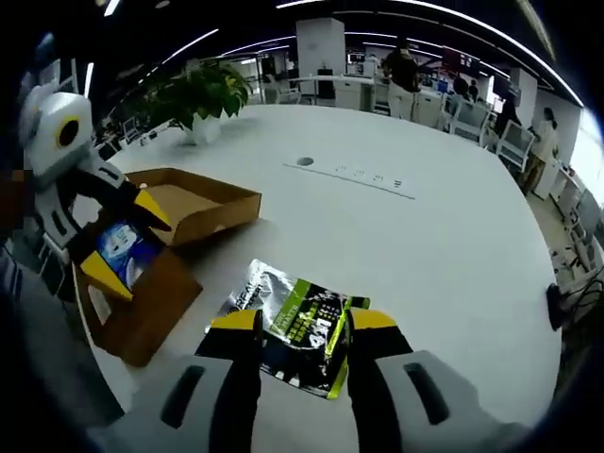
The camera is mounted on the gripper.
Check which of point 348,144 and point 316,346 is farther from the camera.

point 348,144

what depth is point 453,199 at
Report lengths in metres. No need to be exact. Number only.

0.33

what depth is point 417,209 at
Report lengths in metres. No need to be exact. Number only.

0.31

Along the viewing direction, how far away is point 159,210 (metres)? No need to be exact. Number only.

0.16

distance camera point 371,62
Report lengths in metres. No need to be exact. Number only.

3.63

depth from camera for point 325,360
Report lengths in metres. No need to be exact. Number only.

0.17

